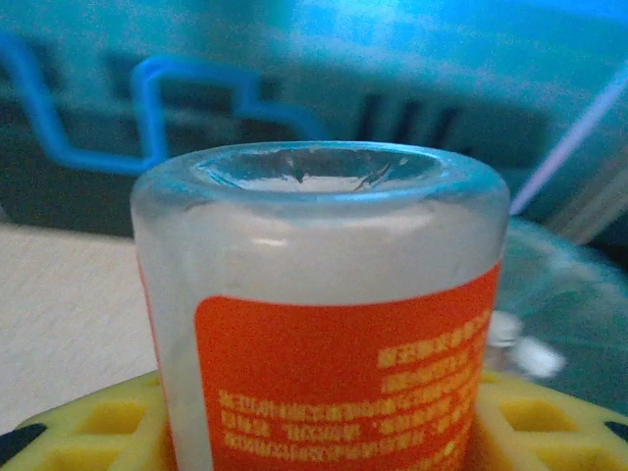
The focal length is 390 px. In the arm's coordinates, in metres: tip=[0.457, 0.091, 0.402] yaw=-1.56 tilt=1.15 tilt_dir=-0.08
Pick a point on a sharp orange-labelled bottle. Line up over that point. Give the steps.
Sharp orange-labelled bottle: at (324, 325)
Spot straight below the gripper: (321, 382)
Error right in the image ≈ -0.010 m
Error up in the image ≈ -0.011 m (as if seen from straight overhead; perspective puts the point's pixel above the landing spot)
Image right, in the arm's axes = (cos(yaw), sin(yaw)) = (cos(-1.56), sin(-1.56)) = (0.011, -1.000)
Image up, in the arm's axes = (-sin(yaw), cos(yaw)) = (1.000, 0.011)
Move = error right × image right + error up × image up = -0.010 × (0.011, -1.000) + (-0.011) × (1.000, 0.011) = (-0.011, 0.010) m
New position = tip + move = (0.457, 0.091) + (-0.011, 0.010) = (0.446, 0.101) m
Distance to move = √((-0.011)² + 0.010²) = 0.015 m
Lined up before the move (within 0.02 m)? 0.015 < 0.02, so yes
